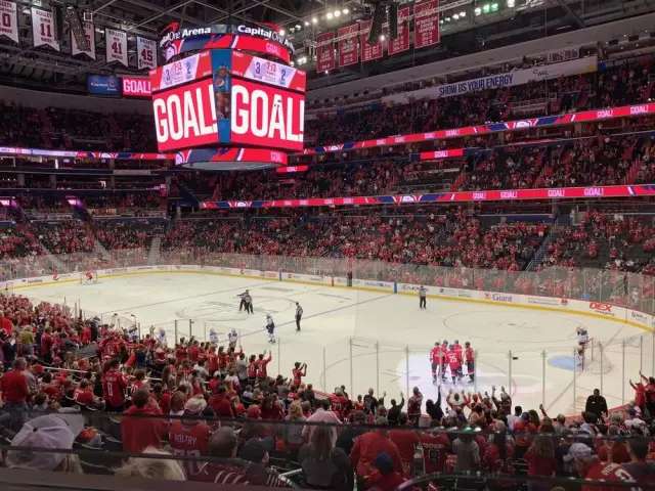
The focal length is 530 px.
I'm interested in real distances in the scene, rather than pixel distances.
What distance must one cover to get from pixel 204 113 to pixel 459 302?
15.3 m

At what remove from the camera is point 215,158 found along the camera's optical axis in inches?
674

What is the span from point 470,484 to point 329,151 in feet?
144

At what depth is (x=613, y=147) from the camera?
3050 centimetres

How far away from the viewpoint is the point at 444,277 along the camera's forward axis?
26.3m

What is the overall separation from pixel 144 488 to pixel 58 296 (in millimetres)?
30516

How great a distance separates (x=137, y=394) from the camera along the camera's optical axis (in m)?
5.57

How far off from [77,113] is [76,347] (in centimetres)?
4609

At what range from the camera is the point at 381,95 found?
45.4 metres

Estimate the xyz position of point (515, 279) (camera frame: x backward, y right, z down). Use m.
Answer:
(-23.59, 8.38, 1.53)

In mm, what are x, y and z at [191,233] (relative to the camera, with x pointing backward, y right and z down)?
(-47156, -12093, -1050)

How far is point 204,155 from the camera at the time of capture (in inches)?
680

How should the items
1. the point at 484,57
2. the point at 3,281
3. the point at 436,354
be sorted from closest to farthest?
1. the point at 436,354
2. the point at 3,281
3. the point at 484,57

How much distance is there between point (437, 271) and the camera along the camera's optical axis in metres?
26.6

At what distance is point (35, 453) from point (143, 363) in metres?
10.2

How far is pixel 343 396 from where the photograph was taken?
9492mm

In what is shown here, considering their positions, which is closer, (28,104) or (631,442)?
(631,442)

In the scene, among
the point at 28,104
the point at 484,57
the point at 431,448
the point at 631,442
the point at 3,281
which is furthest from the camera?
the point at 28,104

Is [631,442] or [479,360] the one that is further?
[479,360]

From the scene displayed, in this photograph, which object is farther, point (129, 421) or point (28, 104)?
point (28, 104)

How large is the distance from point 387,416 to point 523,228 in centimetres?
2377

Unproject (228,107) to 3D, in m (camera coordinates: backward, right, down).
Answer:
(-15.91, -2.97, -4.14)

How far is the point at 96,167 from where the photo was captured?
53719 millimetres
